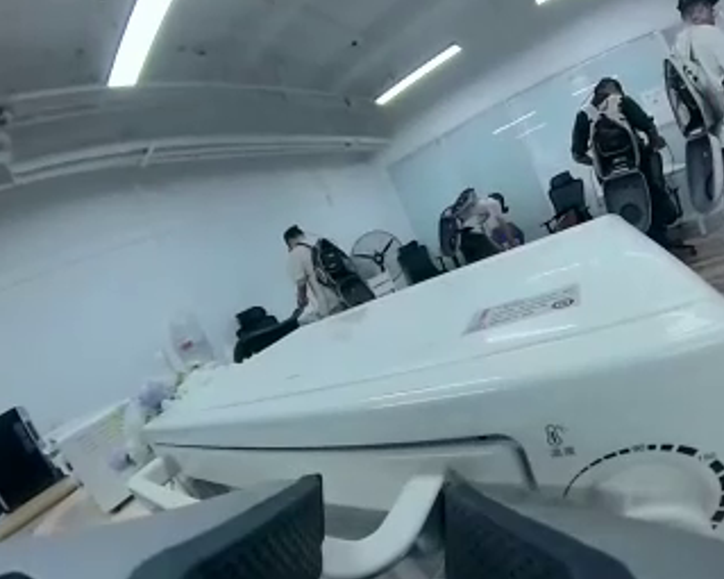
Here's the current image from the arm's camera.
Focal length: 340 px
In terms of distance to the camera, between the spot at (216, 10) and the handle at (357, 546) the larger belongs to the spot at (216, 10).
From the viewpoint of this photo, the dial at (647, 473) is 7.0 cm away.
Checking the spot at (539, 116) against the spot at (230, 343), the one with less depth is the spot at (230, 343).
The estimated depth of the spot at (702, 334) from the camera is 6.0 cm.
Measured from the camera, the spot at (529, 337) is 11.3 cm away.
The distance separating the spot at (230, 343) and the handle at (357, 546) is roughly 364.5 cm.
The photo places the spot at (352, 459) at a depth of 12.7 cm.
The camera sees the spot at (187, 207) at a depth of 347.2 cm.
